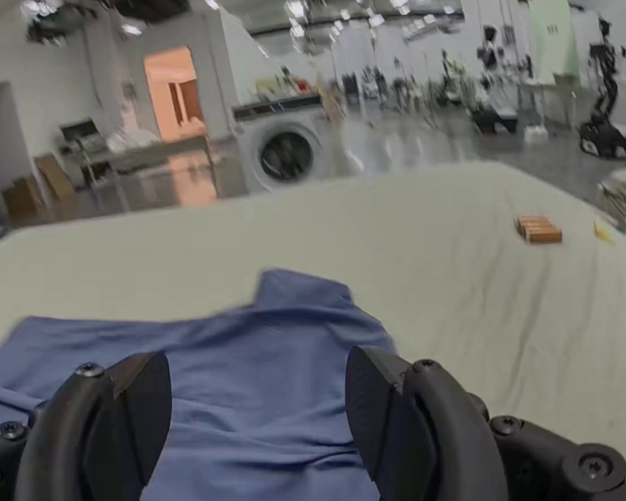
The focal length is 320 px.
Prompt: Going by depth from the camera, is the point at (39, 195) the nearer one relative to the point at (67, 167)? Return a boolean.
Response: True

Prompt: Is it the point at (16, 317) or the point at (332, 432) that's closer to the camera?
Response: The point at (332, 432)

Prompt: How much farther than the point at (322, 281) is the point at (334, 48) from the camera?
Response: 6.60 m

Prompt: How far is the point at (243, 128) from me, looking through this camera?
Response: 1.89 m

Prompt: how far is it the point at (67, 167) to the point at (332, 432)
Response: 6.61 m

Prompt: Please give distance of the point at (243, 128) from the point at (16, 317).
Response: 1.71 m

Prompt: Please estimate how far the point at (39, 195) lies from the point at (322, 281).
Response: 5.90 m

